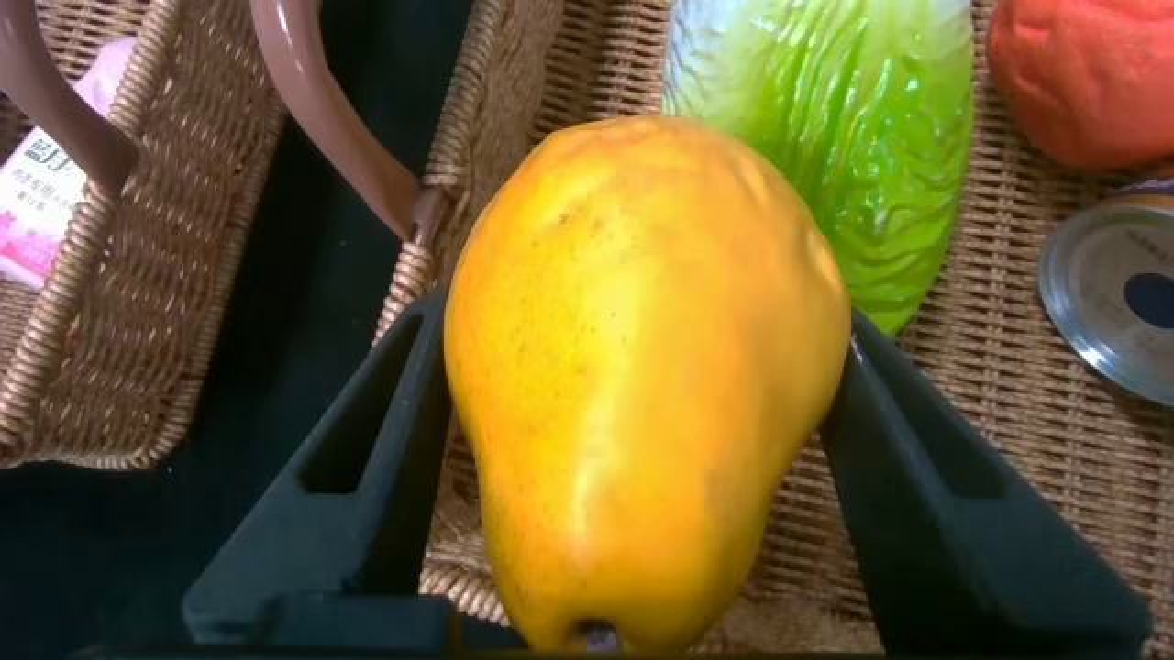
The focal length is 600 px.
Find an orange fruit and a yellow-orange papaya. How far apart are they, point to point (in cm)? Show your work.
Orange fruit: at (1092, 74), depth ≈ 16.7 cm
Yellow-orange papaya: at (641, 367), depth ≈ 6.9 cm
Difference in the image plane ≈ 15.8 cm
Depth difference = 16.7 - 6.9 = 9.8 cm
Straight-line distance = √(difference in the image plane² + depth difference²) = √(15.8² + 9.8²) = 18.6 cm
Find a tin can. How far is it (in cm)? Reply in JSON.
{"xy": [1110, 275], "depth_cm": 17.6}
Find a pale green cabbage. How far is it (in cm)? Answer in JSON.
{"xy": [835, 127], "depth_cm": 15.2}
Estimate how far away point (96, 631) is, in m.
0.214
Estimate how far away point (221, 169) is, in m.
0.214
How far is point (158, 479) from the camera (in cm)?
22.3
